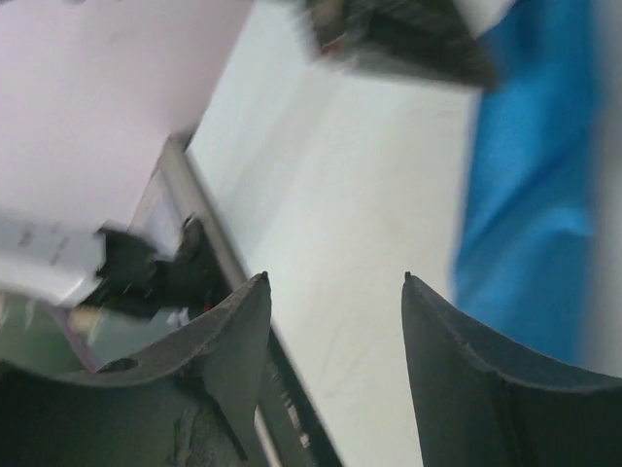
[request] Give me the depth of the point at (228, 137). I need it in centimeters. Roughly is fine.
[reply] 56 centimeters
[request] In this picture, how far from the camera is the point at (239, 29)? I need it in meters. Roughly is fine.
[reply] 0.65 meters
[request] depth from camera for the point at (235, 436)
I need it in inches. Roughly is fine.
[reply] 4 inches
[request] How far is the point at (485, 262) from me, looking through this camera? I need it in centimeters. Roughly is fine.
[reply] 24 centimeters
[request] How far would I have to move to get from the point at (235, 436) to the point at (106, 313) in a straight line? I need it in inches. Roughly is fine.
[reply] 15 inches
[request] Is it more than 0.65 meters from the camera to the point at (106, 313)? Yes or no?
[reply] No
